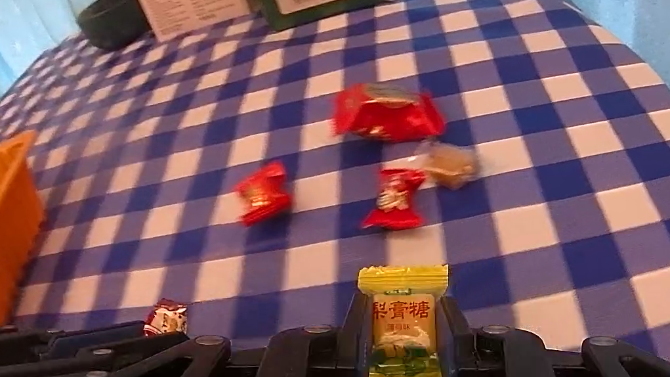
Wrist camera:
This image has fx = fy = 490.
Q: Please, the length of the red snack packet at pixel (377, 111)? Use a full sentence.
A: From one end to the other, the red snack packet at pixel (377, 111) is roughly 7.0 cm.
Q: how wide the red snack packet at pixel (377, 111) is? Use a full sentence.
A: The red snack packet at pixel (377, 111) measures 3.3 cm across.
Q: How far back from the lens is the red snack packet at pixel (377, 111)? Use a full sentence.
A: Measured from the camera, the red snack packet at pixel (377, 111) is 29.1 cm away.
